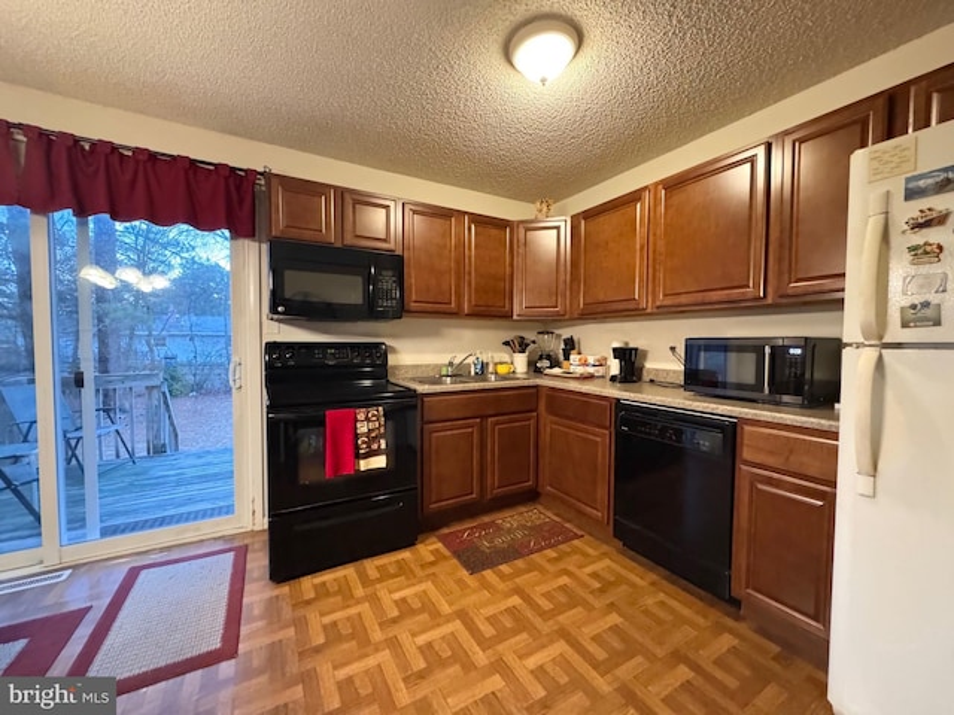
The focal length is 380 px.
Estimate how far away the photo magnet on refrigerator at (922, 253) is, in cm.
101.1
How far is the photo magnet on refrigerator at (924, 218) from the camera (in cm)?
101.0
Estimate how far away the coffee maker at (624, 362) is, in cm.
254.3
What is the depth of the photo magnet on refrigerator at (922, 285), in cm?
100.9
